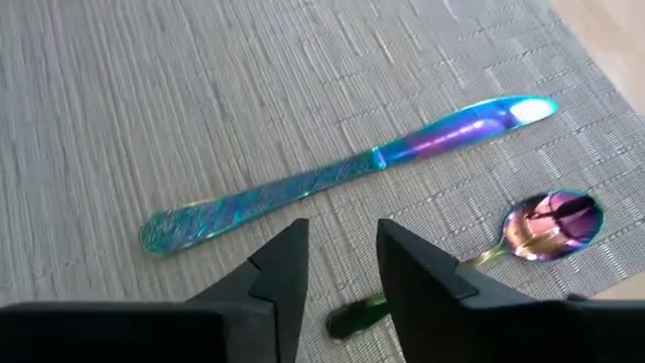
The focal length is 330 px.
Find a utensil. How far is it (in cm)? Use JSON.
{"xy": [177, 228], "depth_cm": 15.3}
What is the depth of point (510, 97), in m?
0.19
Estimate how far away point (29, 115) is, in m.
0.17
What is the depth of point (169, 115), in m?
0.17
